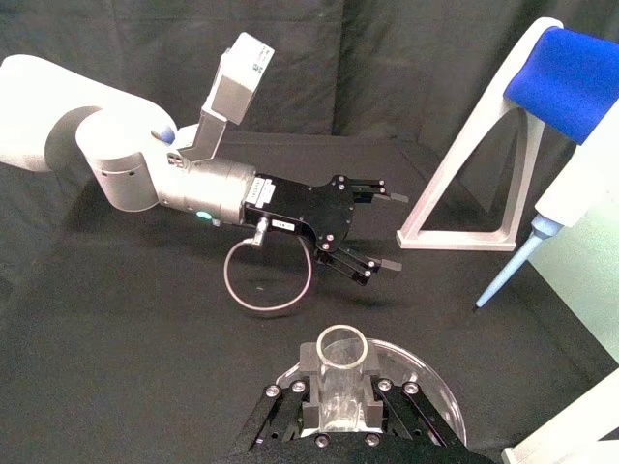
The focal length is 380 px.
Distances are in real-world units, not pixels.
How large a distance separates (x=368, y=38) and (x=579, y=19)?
1.140ft

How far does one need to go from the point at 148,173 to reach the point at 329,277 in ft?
0.729

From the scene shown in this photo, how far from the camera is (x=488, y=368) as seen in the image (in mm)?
365

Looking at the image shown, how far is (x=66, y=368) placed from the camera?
1.056ft

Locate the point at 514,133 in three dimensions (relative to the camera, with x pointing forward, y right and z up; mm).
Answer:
(760, 412, 199)

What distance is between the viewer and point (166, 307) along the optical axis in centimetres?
38.3

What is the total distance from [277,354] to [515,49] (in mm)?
379

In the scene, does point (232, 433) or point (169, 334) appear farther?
point (169, 334)

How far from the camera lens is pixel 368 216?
21.73 inches

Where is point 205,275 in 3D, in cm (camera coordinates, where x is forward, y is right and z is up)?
(42.5, -11.5, -4.7)

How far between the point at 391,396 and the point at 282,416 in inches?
1.56

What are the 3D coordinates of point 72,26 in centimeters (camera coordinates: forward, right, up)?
(63.6, -39.9, 34.8)

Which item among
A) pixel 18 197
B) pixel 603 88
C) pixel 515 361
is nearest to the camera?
pixel 603 88

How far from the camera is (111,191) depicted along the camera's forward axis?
348mm

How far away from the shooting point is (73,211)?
494 mm

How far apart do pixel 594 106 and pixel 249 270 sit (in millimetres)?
350

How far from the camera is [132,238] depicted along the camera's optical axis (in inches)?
18.22

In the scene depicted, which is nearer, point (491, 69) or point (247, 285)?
point (247, 285)

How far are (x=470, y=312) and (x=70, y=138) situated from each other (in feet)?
1.464

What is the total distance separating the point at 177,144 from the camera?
0.312 m

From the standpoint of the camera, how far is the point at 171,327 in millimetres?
365

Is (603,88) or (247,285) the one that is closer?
(603,88)

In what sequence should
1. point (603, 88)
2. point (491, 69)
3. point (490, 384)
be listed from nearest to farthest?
point (603, 88), point (490, 384), point (491, 69)
